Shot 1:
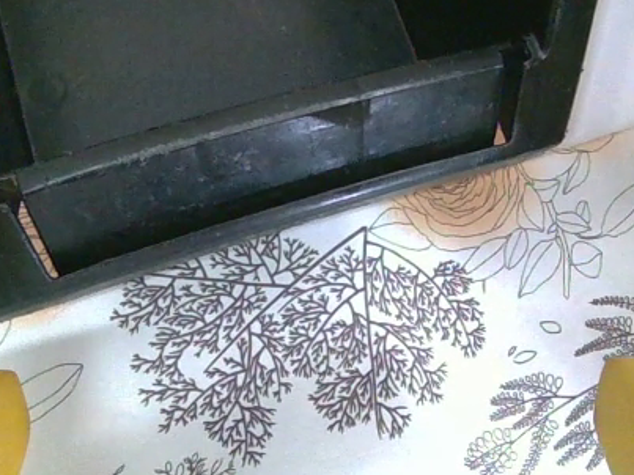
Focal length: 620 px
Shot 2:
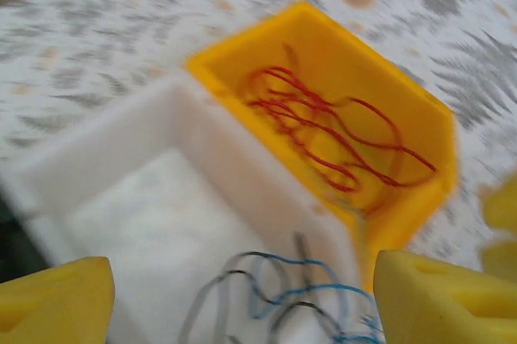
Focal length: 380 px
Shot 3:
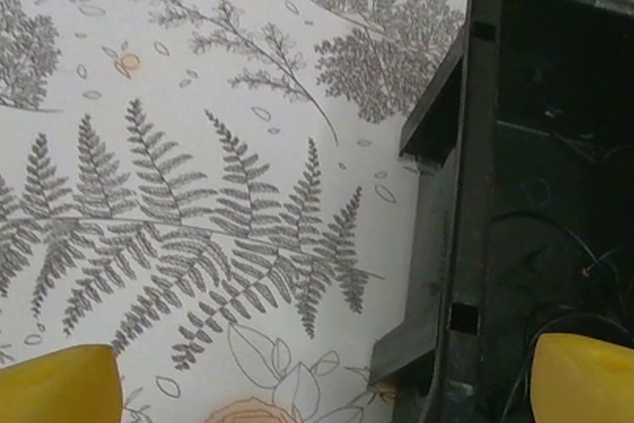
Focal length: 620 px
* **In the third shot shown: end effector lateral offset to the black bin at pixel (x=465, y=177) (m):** right: 0.038
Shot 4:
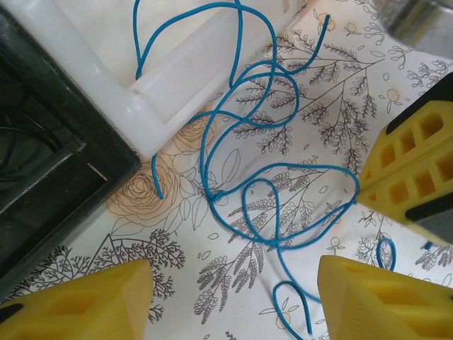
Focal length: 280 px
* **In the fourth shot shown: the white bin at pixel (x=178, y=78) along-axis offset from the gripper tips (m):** 0.048
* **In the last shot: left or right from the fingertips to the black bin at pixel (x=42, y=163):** left
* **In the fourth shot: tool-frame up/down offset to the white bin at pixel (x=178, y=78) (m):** up: 0.056
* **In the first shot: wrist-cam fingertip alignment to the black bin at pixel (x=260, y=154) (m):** left: 0.008 and up: 0.027
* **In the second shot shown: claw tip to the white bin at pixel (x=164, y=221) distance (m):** 0.181
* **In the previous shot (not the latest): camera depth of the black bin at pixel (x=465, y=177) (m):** 0.162
